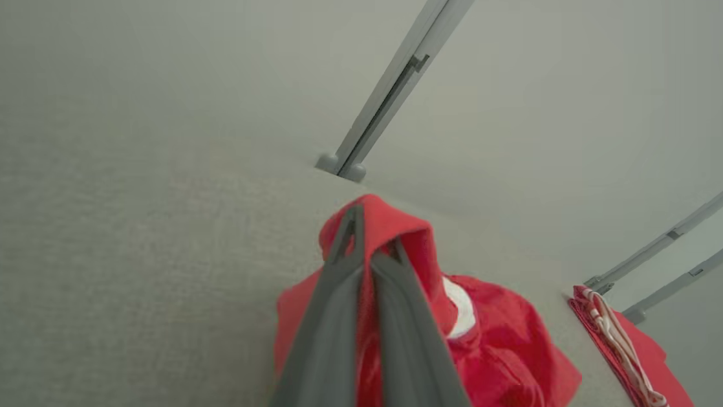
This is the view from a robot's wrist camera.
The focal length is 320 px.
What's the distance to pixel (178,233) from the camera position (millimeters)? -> 210 millimeters
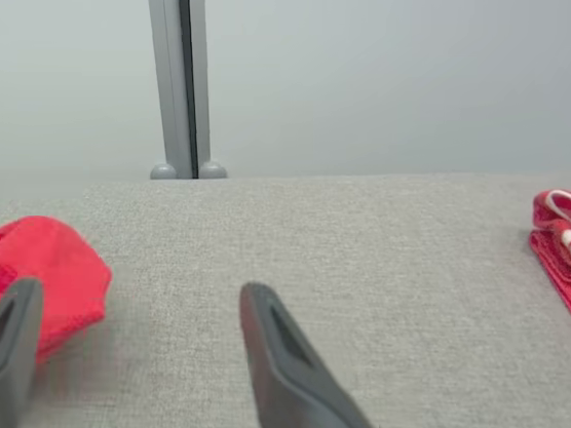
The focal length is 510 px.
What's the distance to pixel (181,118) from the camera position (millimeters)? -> 674 millimeters
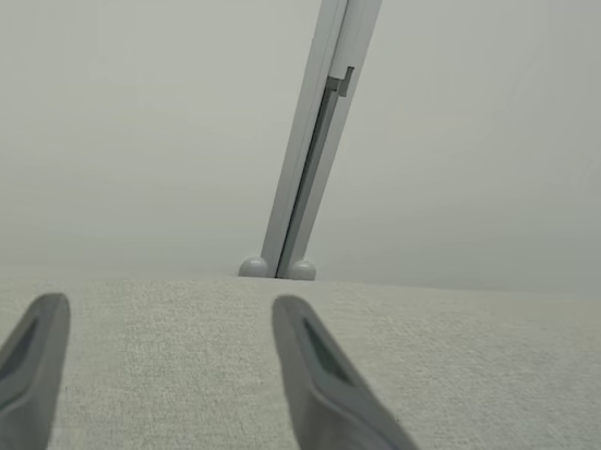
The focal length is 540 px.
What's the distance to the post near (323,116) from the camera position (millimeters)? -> 704 millimeters
